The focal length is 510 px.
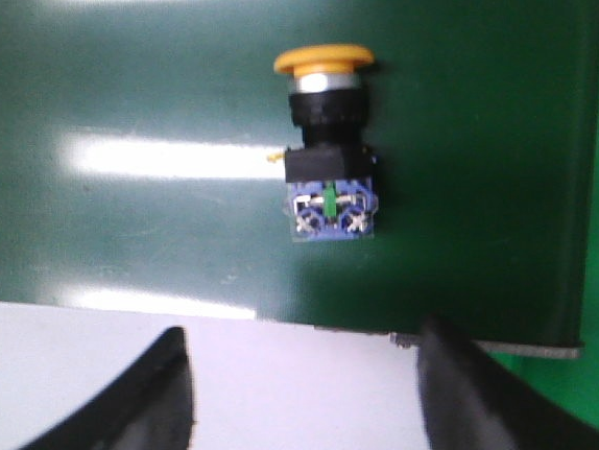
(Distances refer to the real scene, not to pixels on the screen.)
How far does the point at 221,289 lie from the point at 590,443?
0.179 m

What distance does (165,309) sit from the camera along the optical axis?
234mm

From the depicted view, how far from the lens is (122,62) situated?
22.6 centimetres

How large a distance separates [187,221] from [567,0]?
0.179 m

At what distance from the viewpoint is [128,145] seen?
229 millimetres

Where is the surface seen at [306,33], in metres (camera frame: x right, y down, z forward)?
(0.003, -0.080, 0.215)

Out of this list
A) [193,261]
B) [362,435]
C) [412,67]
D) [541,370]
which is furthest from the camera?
[362,435]

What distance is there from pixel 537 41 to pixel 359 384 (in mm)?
198

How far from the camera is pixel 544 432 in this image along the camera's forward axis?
0.071 meters

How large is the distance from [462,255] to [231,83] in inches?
4.81

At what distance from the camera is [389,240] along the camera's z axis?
0.717 feet

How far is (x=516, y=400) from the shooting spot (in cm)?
8.0

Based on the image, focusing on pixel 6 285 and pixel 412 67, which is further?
pixel 6 285

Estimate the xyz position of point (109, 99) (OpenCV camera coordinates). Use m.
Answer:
(-0.084, -0.055, 0.228)

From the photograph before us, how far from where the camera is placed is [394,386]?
0.295 meters

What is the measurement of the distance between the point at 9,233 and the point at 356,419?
0.680 ft

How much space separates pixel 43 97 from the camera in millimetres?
232

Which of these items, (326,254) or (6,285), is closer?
(326,254)

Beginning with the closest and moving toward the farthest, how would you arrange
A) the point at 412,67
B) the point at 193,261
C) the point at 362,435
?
the point at 412,67, the point at 193,261, the point at 362,435

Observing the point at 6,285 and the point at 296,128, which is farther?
the point at 6,285

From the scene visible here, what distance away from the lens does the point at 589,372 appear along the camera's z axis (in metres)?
0.276

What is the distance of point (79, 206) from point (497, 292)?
18.6 centimetres

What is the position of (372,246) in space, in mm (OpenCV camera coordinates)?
(31, 9, 219)
